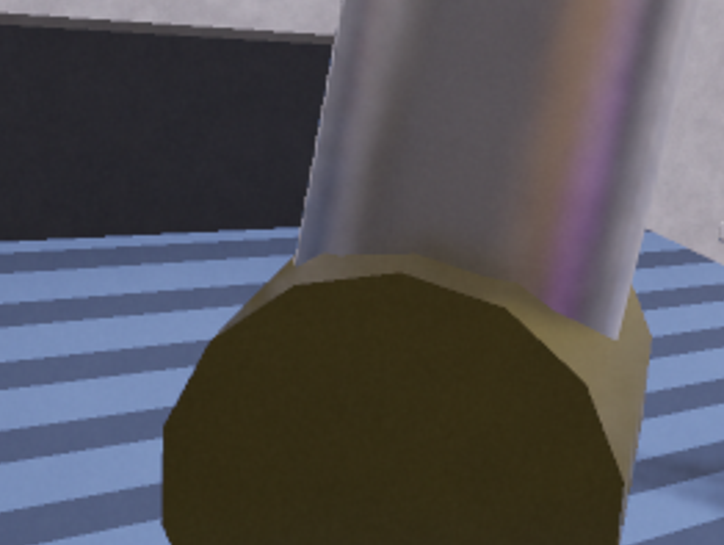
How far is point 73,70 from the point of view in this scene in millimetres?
919

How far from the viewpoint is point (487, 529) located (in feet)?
1.234

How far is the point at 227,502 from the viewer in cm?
38.6

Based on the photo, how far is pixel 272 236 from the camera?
1.060 meters

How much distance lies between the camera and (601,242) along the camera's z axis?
38.9cm

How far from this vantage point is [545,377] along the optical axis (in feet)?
1.201

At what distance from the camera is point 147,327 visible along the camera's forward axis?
2.854 feet

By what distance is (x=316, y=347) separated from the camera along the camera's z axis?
374mm

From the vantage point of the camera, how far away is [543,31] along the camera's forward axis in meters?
0.366
